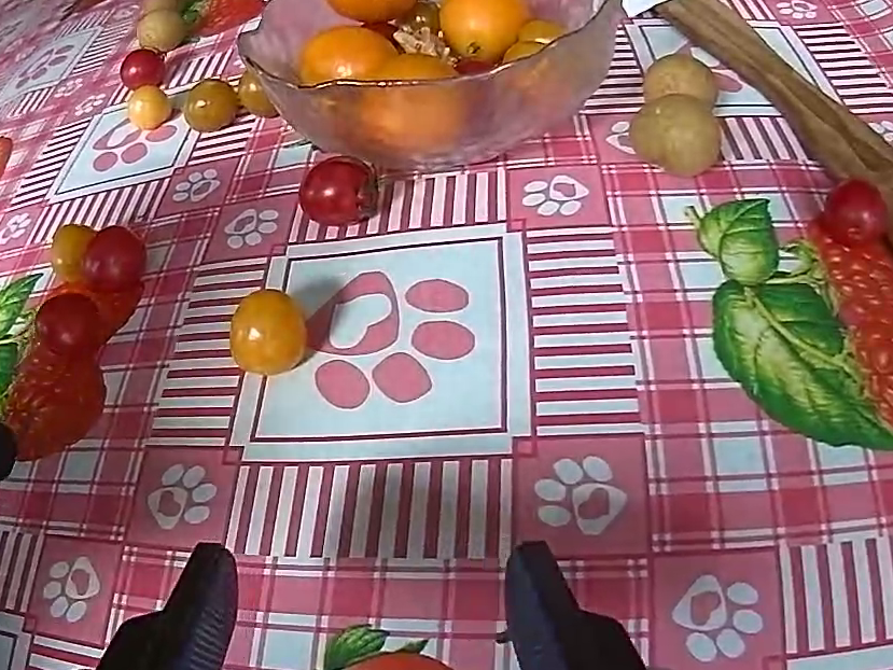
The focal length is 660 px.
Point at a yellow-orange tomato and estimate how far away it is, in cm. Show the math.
Pixel: (267, 331)
Endpoints: (268, 289), (268, 375)
Span in the image = 375 − 289 = 86 px
Physical span ≈ 2.2 cm
Depth = focal length × physical span ÷ span in the image = 660 × 2.2 ÷ 86 = 16.9 cm
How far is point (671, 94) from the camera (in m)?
0.17
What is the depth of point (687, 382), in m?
0.14
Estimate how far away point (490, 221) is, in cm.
18.4
